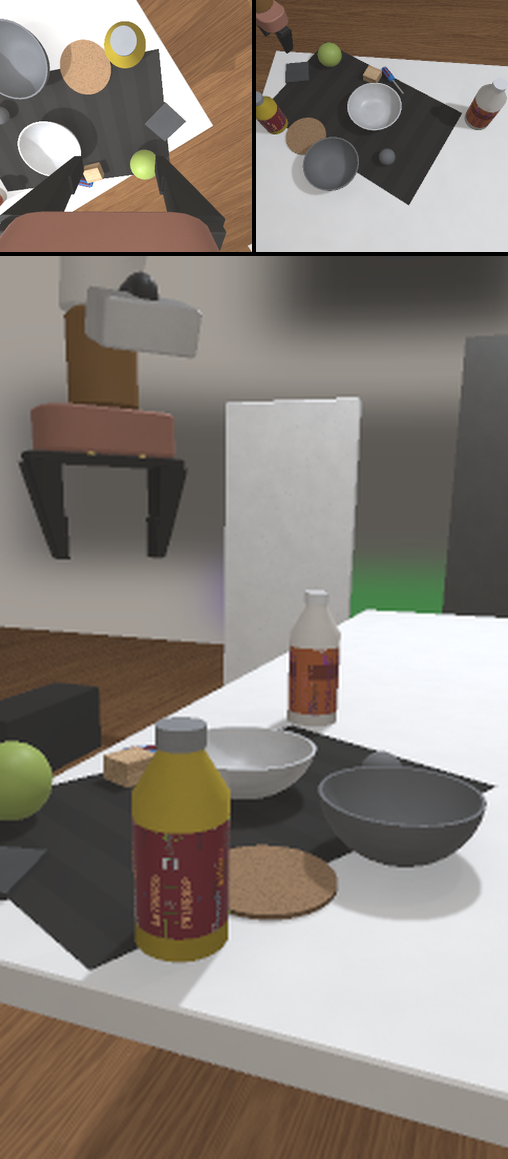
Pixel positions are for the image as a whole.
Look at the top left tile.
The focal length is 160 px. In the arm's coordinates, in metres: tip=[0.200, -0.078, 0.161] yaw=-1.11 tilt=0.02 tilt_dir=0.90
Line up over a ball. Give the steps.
Ball: at (143, 164)
Where the gripper would land: (126, 104)
Error right in the picture ≈ 0.036 m
Error up in the picture ≈ -0.114 m
Picture right, in the arm's axes = (cos(yaw), sin(yaw)) = (cos(-1.11), sin(-1.11)) = (0.445, -0.896)
Picture up, in the arm's axes = (-sin(yaw), cos(yaw)) = (0.896, 0.445)
Move = error right × picture right + error up × picture up = 0.036 × (0.445, -0.896) + (-0.114) × (0.896, 0.445) = (-0.086, -0.083) m
Goal = tip + move = (0.200, -0.078) + (-0.086, -0.083) = (0.114, -0.161) m
Length of the move = √((-0.086)² + (-0.083)²) = 0.120 m
Lined up before the move (within 0.02 m)? 0.120 ≥ 0.02, so no
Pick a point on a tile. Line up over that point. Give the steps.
Tile: at (165, 121)
Where the gripper would land: (126, 104)
Error right in the picture ≈ 0.086 m
Error up in the picture ≈ -0.038 m
Picture right, in the arm's axes = (cos(yaw), sin(yaw)) = (cos(-1.11), sin(-1.11)) = (0.445, -0.896)
Picture up, in the arm's axes = (-sin(yaw), cos(yaw)) = (0.896, 0.445)
Move = error right × picture right + error up × picture up = 0.086 × (0.445, -0.896) + (-0.038) × (0.896, 0.445) = (0.004, -0.094) m
Goal = tip + move = (0.200, -0.078) + (0.004, -0.094) = (0.204, -0.172) m
Length of the move = √(0.004² + (-0.094)²) = 0.094 m
Lined up before the move (within 0.02 m)? 0.094 ≥ 0.02, so no
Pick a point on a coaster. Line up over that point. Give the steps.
Coaster: at (85, 67)
Where the gripper would land: (126, 104)
Error right in the picture ≈ -0.081 m
Error up in the picture ≈ 0.076 m
Picture right, in the arm's axes = (cos(yaw), sin(yaw)) = (cos(-1.11), sin(-1.11)) = (0.445, -0.896)
Picture up, in the arm's axes = (-sin(yaw), cos(yaw)) = (0.896, 0.445)
Move = error right × picture right + error up × picture up = -0.081 × (0.445, -0.896) + 0.076 × (0.896, 0.445) = (0.032, 0.106) m
Goal = tip + move = (0.200, -0.078) + (0.032, 0.106) = (0.232, 0.028) m
Length of the move = √(0.032² + 0.106²) = 0.111 m
Lined up before the move (within 0.02 m)? 0.111 ≥ 0.02, so no
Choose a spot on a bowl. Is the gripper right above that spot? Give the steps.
Bowl: at (47, 146)
Where the gripper would land: (126, 104)
Error right in the picture ≈ -0.195 m
Error up in the picture ≈ -0.102 m
Picture right, in the arm's axes = (cos(yaw), sin(yaw)) = (cos(-1.11), sin(-1.11)) = (0.445, -0.896)
Picture up, in the arm's axes = (-sin(yaw), cos(yaw)) = (0.896, 0.445)
Move = error right × picture right + error up × picture up = -0.195 × (0.445, -0.896) + (-0.102) × (0.896, 0.445) = (-0.178, 0.129) m
Goal = tip + move = (0.200, -0.078) + (-0.178, 0.129) = (0.022, 0.051) m
Length of the move = √((-0.178)² + 0.129²) = 0.220 m
Lined up (within 0.02 m)? 0.220 ≥ 0.02, so no
